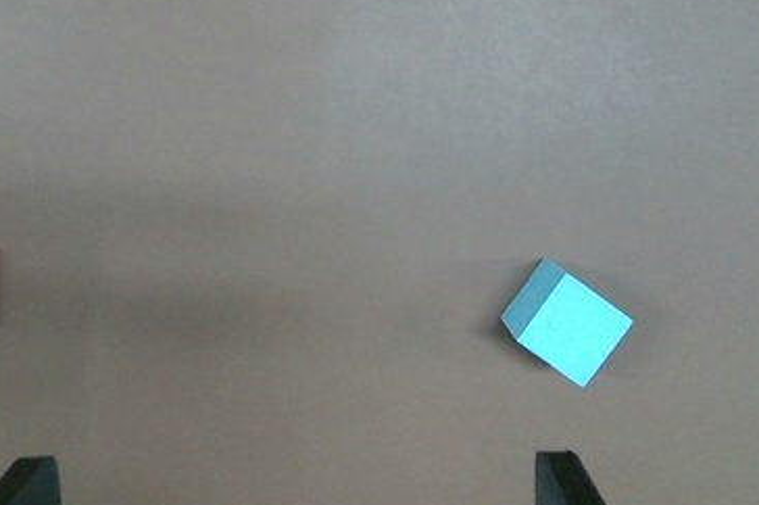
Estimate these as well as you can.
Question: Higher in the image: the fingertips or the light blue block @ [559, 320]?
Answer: The light blue block @ [559, 320]

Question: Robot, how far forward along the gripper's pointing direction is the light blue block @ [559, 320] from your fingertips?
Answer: 38.1 cm

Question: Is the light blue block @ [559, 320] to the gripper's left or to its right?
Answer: Right

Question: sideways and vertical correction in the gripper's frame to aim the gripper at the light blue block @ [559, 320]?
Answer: 15.6 cm right and 8.7 cm down

